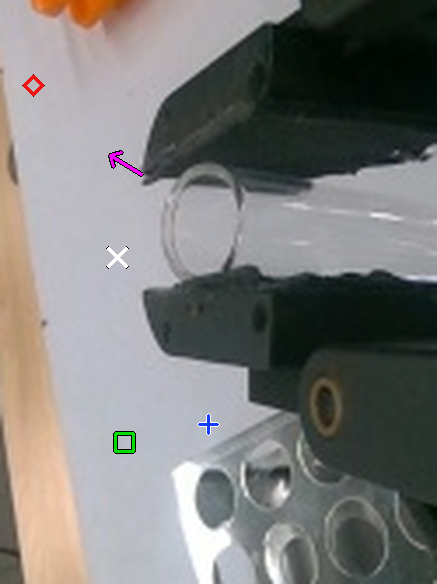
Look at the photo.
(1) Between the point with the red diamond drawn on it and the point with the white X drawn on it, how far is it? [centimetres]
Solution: Somewhere around 16.2 centimetres.
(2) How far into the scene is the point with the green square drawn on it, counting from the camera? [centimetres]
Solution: It's about 38.3 centimetres away.
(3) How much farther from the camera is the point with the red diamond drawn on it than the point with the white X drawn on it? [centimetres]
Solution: Just about 9.1 centimetres.
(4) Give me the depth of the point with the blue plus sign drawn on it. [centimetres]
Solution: Roughly 33.9 centimetres.
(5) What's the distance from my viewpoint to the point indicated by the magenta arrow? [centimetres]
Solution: Roughly 42.1 centimetres.
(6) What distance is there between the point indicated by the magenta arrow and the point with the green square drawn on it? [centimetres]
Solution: 15.7 centimetres or so.
